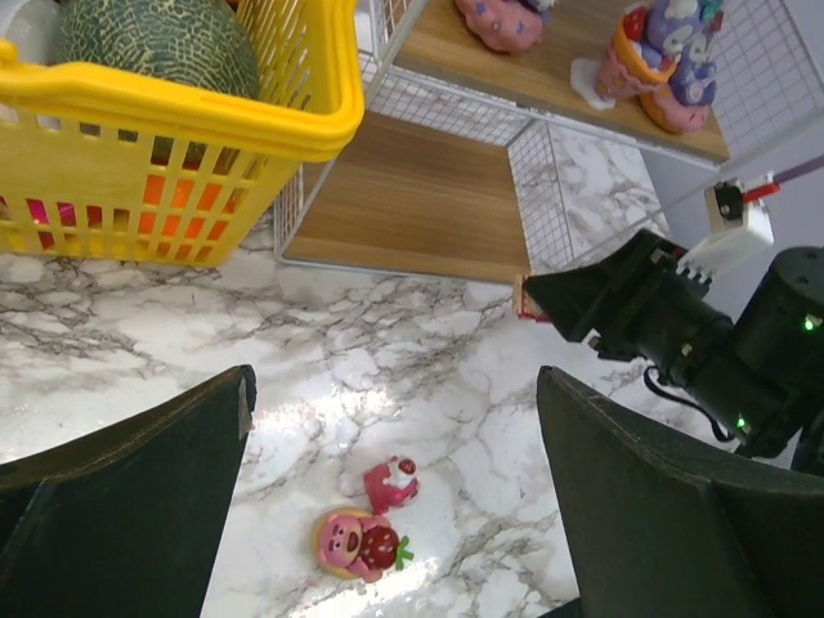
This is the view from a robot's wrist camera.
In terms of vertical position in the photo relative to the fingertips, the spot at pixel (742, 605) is further down.
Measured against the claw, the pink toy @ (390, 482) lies left.
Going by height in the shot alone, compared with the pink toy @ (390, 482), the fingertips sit higher.
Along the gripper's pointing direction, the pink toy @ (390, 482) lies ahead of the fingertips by 0.070 m.
